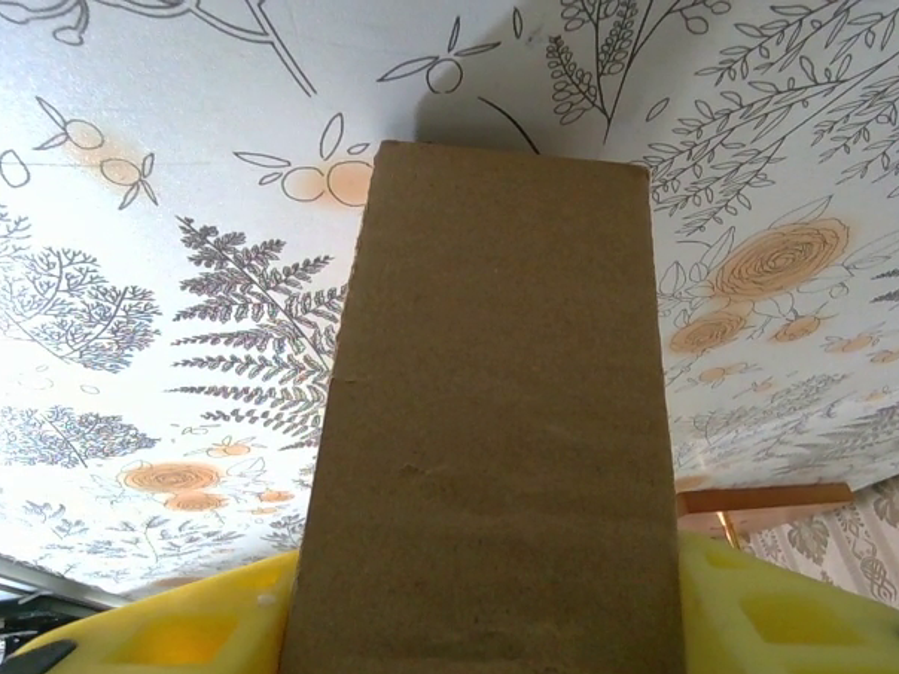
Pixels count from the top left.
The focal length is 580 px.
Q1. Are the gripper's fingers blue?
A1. No, the gripper's fingers are yellow.

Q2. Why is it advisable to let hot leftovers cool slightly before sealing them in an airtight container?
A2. Letting them cool slightly allows steam to escape, which reduces condensation inside the container.

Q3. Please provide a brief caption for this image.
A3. Gripper holding a brown cardboard object

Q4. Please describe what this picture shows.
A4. A plain brown cardboard object is positioned between two yellow gripper fingers above a white surface decorated with botanical drawings and orange-tinted flowers.

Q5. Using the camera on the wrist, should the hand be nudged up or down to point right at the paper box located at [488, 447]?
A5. up

